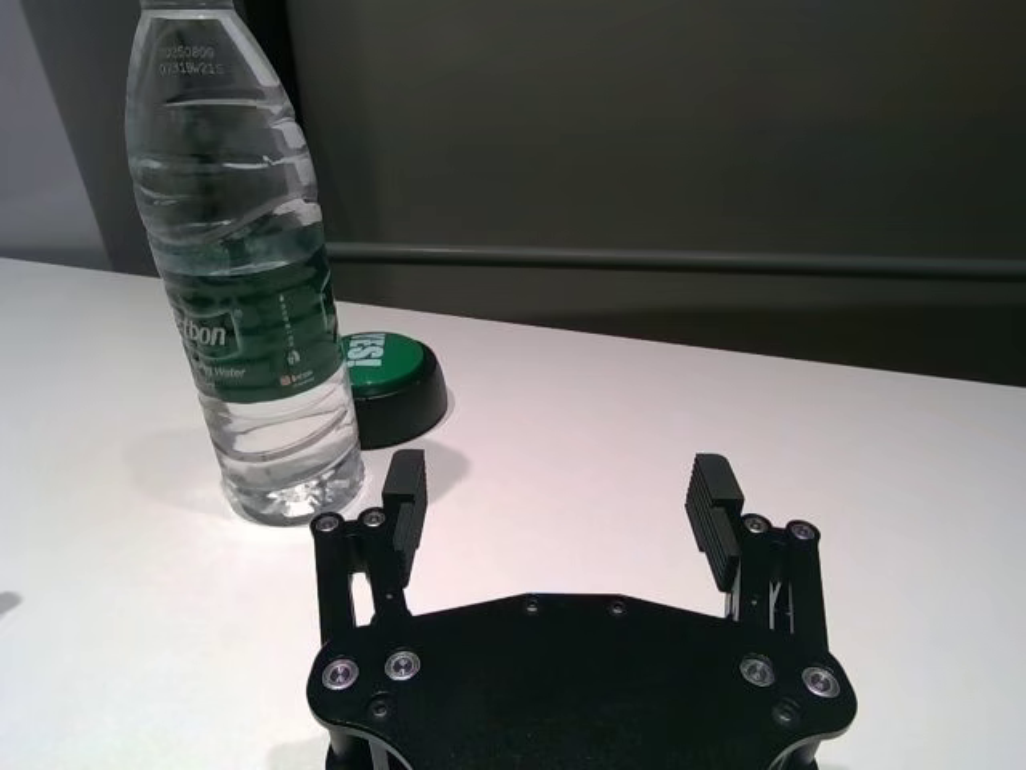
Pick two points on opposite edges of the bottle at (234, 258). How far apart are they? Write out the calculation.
True size ~ 5.7 cm
Edge pixels: (161, 272), (322, 242)
Apparent size = sqrt((322 - 161)**2 + (272 - 242)**2) = 164 px
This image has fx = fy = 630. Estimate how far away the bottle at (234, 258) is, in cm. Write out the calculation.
Distance = focal length * true size / apparent size = 630 * 5.7 / 164 = 21.9 cm
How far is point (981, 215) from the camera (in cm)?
80.8
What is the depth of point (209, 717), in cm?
20.9
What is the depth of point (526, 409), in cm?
37.6
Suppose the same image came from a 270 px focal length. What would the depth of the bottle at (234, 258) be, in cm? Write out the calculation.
Distance = focal length * true size / apparent size = 270 * 5.7 / 164 = 9.4 cm
